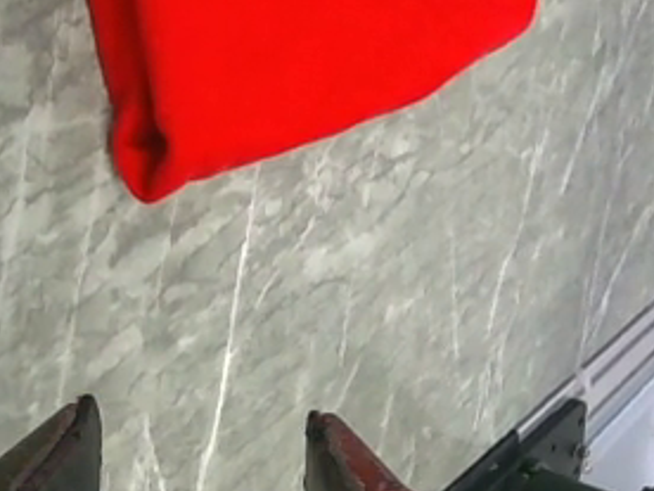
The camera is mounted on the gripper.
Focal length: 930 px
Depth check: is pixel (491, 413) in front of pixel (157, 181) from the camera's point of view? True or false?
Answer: false
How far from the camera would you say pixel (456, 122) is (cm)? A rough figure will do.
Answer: 46 cm
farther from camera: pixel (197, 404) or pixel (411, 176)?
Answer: pixel (411, 176)
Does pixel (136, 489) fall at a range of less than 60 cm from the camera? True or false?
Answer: true
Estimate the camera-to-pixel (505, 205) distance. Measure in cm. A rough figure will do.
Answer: 52 cm
